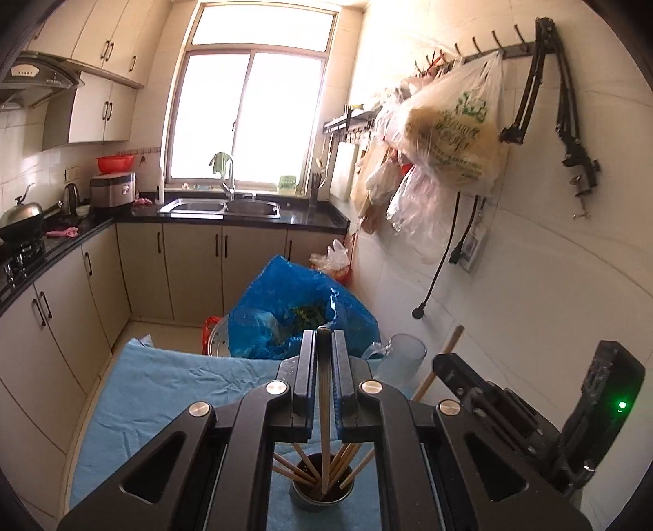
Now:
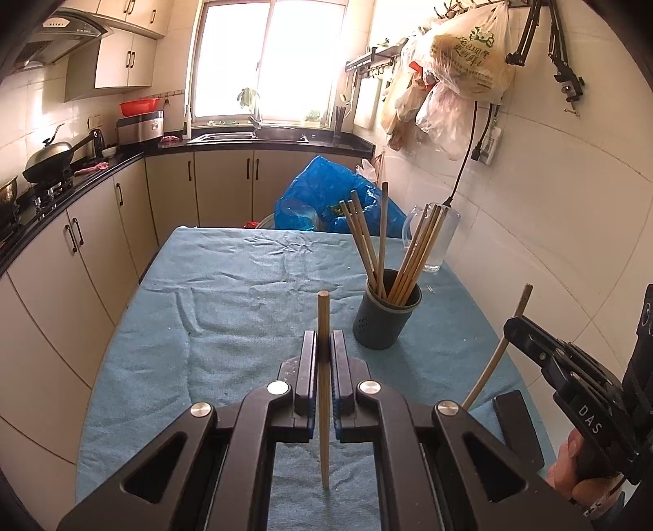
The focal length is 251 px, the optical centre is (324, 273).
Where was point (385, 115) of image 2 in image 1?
[358, 192]
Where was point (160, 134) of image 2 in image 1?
[132, 198]
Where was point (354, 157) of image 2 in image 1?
[326, 234]
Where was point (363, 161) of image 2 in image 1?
[334, 243]
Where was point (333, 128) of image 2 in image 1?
[309, 196]
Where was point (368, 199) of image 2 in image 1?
[329, 312]
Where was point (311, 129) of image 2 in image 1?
[285, 197]
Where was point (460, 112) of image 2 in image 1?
[439, 203]
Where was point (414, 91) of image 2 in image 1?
[389, 169]
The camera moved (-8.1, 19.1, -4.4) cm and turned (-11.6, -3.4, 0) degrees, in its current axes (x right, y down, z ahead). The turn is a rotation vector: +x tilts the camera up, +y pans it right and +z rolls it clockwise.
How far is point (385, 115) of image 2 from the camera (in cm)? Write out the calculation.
In image 1: (358, 192)
Lens distortion: too large to triangulate
Estimated depth ≈ 96.4 cm
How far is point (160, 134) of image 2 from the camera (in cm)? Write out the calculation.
In image 1: (132, 198)
Lens distortion: too large to triangulate
Estimated depth ≈ 114.6 cm
